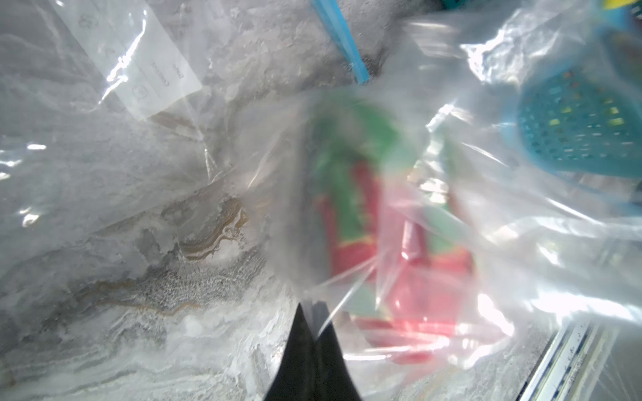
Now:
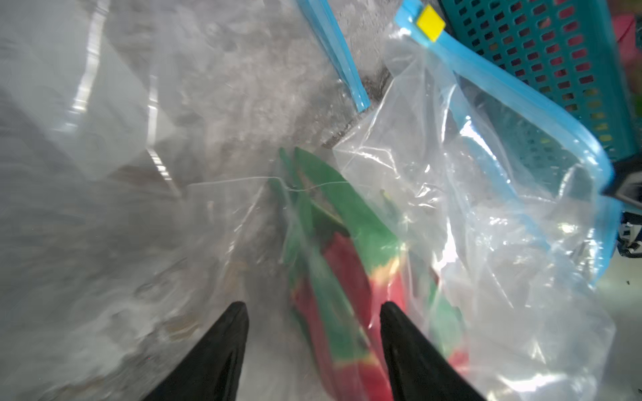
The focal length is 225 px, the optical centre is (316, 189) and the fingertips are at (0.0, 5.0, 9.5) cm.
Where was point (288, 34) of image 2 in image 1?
[296, 18]
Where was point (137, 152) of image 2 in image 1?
[172, 102]
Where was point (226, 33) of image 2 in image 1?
[246, 16]
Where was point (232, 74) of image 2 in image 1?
[249, 47]
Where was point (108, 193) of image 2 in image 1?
[148, 131]
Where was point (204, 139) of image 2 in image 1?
[224, 97]
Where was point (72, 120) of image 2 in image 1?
[125, 74]
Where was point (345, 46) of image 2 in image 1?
[347, 29]
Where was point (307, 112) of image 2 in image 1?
[311, 81]
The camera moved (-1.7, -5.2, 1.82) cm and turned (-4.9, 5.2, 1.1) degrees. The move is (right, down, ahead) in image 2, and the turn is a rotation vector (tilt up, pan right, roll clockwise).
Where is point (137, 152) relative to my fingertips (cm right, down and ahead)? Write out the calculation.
Match in image 1: (172, 102)
Lens distortion: small
With the camera's turn undone = (172, 102) rotated by (4.9, -5.2, -1.1) degrees = (133, 75)
Parallax in y = 75 - 152 = -77 px
Pixels from centre = 75 - 189 = -114 px
Depth = (focal length * move down - pixels from centre * move ahead) / parallax = (225 * (-5.2) - (-114) * 1.82) / (-77) = (-1170 - (-207.48)) / (-77) = -962.52 / (-77) = 12.5 cm
Right of the camera ≈ -10.0 cm
Down from the camera ≈ -1.9 cm
Offset = (right, down, depth) - fingertips = (-10.0, -1.9, 12.5) - (0.0, 5.0, 9.5) = (-10.0, -6.9, 3.0) cm
Would closing now pinch that exact spot? no
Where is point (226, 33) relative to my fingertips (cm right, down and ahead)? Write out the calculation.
Match in image 1: (246, 16)
Lens distortion: small, but non-square pixels can throw off triangulation
Estimated depth ≈ 15.2 cm
Right of the camera ≈ -6.1 cm
Down from the camera ≈ -9.9 cm
Offset = (right, down, depth) - fingertips = (-6.1, -9.9, 15.2) - (0.0, 5.0, 9.5) = (-6.1, -14.9, 5.7) cm
Would closing now pinch that exact spot? no
